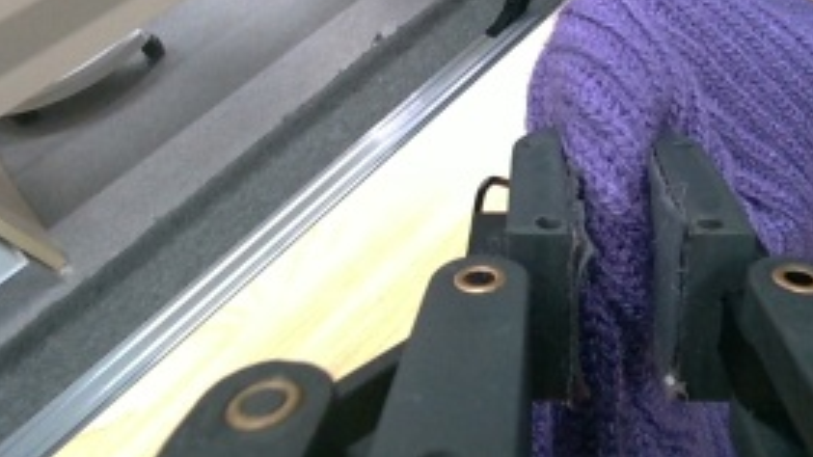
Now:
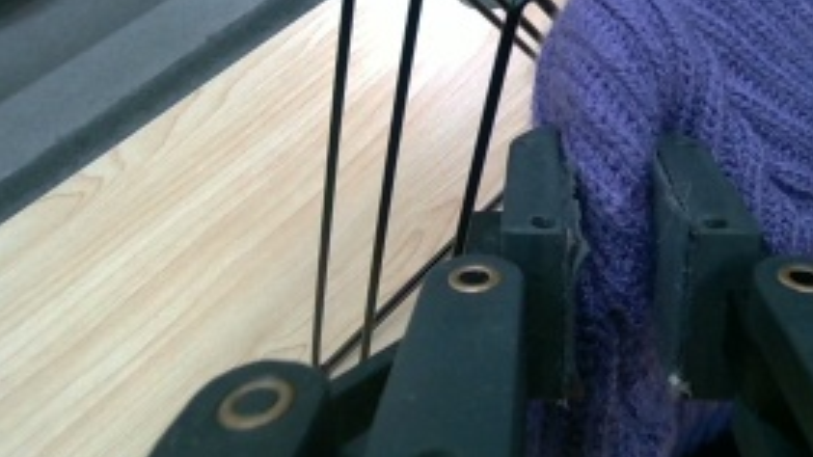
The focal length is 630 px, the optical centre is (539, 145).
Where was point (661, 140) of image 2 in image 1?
moved
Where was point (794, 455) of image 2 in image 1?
on the gripper
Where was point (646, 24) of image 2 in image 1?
moved
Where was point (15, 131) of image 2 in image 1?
[120, 214]
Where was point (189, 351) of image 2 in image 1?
out of view
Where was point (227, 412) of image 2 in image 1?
on the gripper
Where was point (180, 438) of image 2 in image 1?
on the gripper
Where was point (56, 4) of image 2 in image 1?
[149, 92]
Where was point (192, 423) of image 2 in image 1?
on the gripper
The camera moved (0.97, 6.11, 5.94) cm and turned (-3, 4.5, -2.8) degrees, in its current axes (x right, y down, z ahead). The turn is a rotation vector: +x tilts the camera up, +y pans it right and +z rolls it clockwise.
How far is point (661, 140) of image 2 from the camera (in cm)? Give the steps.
In image 1: it moved, so can't triangulate
Depth ~ 10.1 cm
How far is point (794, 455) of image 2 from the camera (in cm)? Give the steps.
In image 1: it moves with the camera, so can't triangulate
Depth ~ 6.2 cm
